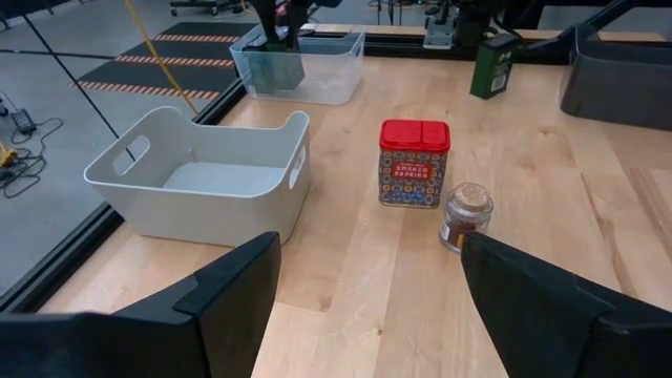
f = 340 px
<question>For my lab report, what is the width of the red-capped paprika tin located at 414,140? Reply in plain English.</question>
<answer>The red-capped paprika tin located at 414,140 measures 2.5 inches across.</answer>
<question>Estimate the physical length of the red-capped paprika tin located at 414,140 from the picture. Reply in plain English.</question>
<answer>The overall length of the red-capped paprika tin located at 414,140 works out to 3.5 inches.</answer>
